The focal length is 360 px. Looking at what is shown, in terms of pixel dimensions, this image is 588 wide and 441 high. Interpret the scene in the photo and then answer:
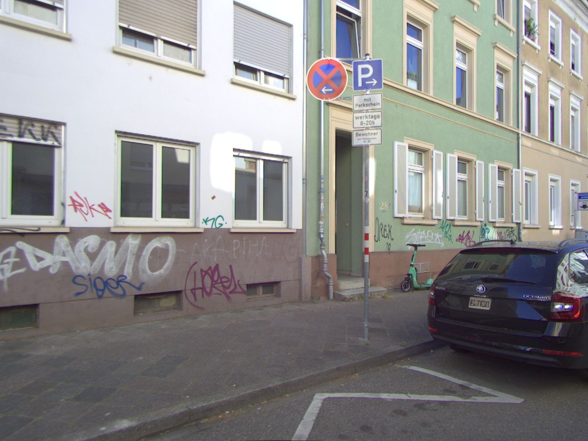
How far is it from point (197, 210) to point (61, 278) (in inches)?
87.4

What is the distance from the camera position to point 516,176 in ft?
44.4

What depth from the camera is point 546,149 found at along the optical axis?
15.6m

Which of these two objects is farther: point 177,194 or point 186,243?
point 177,194

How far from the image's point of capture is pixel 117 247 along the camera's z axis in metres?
5.41

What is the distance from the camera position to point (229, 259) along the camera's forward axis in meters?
6.53

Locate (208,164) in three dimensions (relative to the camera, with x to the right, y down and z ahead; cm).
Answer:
(-152, -95, 634)

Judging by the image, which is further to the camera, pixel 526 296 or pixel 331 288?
pixel 331 288

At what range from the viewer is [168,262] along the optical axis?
5.86m

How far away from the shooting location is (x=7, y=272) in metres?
4.59

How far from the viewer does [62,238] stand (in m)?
4.97

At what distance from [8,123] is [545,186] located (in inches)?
732

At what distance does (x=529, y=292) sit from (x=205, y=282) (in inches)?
183

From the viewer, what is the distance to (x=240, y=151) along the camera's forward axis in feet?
22.4

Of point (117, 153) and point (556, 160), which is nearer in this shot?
point (117, 153)

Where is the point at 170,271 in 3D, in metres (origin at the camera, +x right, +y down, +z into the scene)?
(-2.03, 0.80, 5.86)

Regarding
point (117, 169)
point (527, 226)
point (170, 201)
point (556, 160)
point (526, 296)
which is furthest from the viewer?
point (556, 160)

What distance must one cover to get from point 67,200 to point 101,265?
3.33 feet

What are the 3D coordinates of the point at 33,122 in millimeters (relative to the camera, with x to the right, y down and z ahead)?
(-3572, -1289, 4880)

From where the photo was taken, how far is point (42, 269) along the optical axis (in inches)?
189

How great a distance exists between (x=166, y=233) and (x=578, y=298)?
5372mm

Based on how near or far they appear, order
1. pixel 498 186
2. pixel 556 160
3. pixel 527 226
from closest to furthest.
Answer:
pixel 498 186, pixel 527 226, pixel 556 160

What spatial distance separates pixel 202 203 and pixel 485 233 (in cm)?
1009
